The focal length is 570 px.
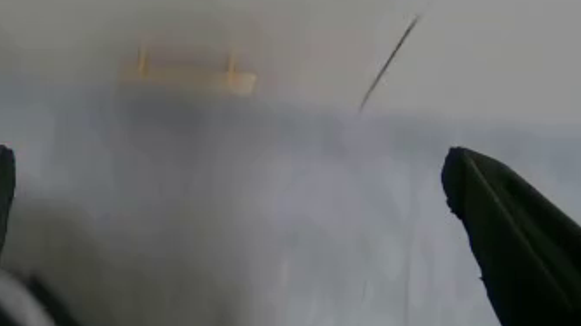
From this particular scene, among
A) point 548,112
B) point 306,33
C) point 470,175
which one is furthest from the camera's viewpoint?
point 548,112

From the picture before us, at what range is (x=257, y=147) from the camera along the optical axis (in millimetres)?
729

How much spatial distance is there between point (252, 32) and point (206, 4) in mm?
57

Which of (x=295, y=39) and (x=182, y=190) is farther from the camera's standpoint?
(x=182, y=190)

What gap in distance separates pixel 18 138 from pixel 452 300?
1.899 feet

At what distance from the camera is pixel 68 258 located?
68.3 centimetres

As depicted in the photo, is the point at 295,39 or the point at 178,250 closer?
the point at 295,39

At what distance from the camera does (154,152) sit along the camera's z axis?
2.343 feet

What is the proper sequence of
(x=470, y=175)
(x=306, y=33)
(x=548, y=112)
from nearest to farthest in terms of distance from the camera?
(x=470, y=175), (x=306, y=33), (x=548, y=112)

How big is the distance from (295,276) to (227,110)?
0.227 meters

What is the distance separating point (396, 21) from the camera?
18.75 inches

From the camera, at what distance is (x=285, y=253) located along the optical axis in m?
0.702

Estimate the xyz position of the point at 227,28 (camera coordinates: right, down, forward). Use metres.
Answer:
(-0.055, -0.116, 0.491)

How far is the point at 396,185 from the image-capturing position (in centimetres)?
73.5

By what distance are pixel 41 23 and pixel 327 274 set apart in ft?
1.413

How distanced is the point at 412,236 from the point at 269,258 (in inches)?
6.91

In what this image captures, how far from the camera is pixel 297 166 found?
72.9 cm

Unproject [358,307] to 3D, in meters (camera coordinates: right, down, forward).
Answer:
(0.077, 0.171, 0.691)

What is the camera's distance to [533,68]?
1.861 feet

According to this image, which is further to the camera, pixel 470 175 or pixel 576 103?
pixel 576 103

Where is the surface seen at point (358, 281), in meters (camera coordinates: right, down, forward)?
(0.078, 0.142, 0.701)

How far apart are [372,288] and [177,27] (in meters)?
0.394

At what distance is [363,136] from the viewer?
2.455 ft
